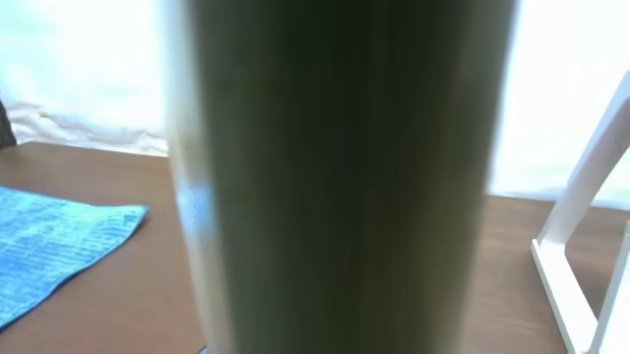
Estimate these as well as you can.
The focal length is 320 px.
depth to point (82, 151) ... 0.65 m
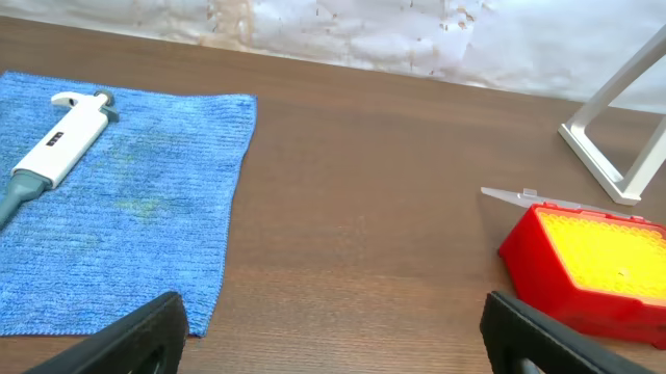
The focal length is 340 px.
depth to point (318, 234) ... 0.30 m
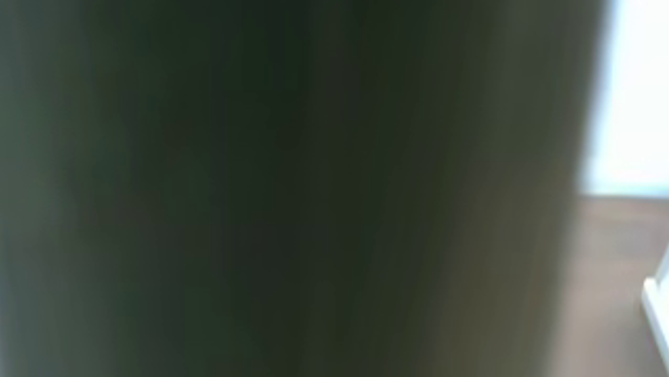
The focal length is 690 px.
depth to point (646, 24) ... 0.48 m
